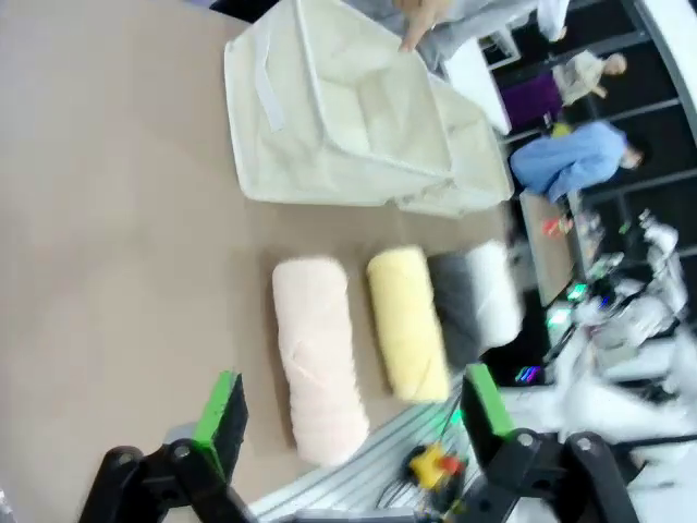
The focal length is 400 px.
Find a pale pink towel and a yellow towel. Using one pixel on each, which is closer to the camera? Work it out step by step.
Pale pink towel: pixel (328, 413), depth ≈ 38.2 cm
Yellow towel: pixel (410, 337), depth ≈ 50.9 cm
Depths: 38.2 < 50.9
Answer: pale pink towel
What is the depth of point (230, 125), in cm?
41.8
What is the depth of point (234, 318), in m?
0.381
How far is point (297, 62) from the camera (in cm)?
35.1
